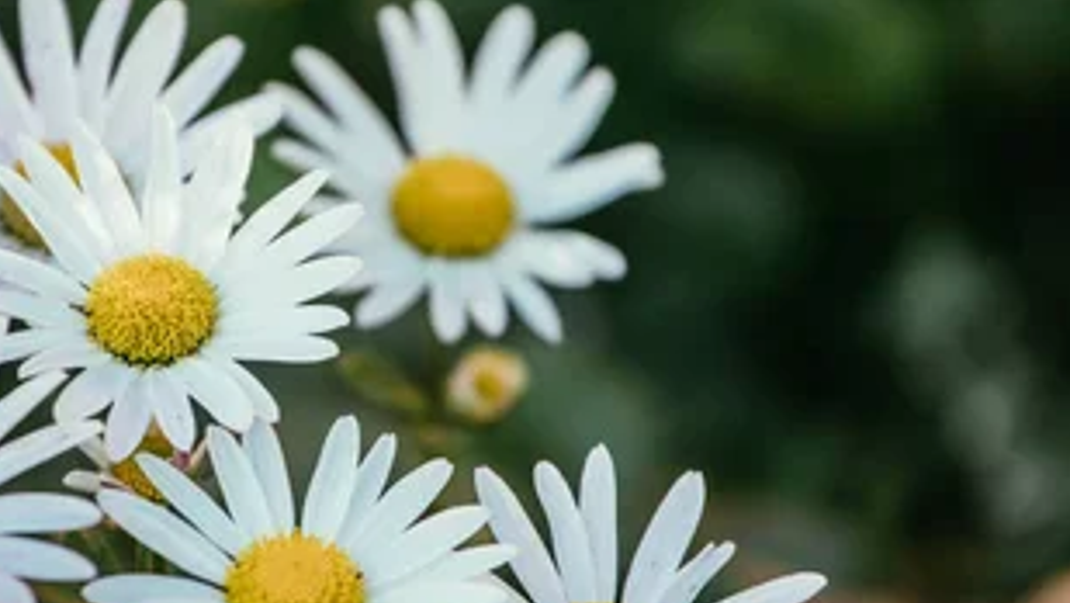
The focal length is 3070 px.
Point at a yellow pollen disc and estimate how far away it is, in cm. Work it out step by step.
Pixel: (296, 590)
Opposite edges: (226, 583), (365, 601)
Size in the image = √((365 − 226)² + (601 − 583)²) = 140 px
Physical size ≈ 1.6 cm
Depth = focal length × physical size / size in the image = 3070 × 1.6 / 140 = 35.1 cm
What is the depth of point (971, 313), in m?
0.73
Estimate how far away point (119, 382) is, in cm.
36.6
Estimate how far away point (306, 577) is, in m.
0.36
